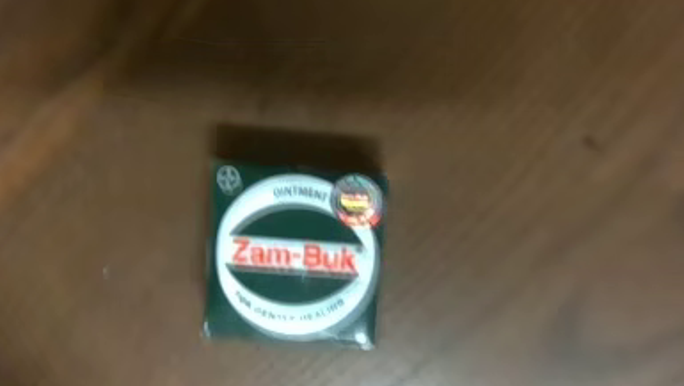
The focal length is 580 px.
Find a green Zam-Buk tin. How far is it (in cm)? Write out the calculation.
Position in the image: (297, 216)
Endpoints: (288, 340), (300, 170)
Apparent size = sqrt((300 - 288)**2 + (340 - 170)**2) = 170 px
True size ~ 6.0 cm
Distance = focal length * true size / apparent size = 580 * 6.0 / 170 = 20.5 cm
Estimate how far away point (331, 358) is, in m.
0.233
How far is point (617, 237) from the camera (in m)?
0.226
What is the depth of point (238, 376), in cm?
23.5
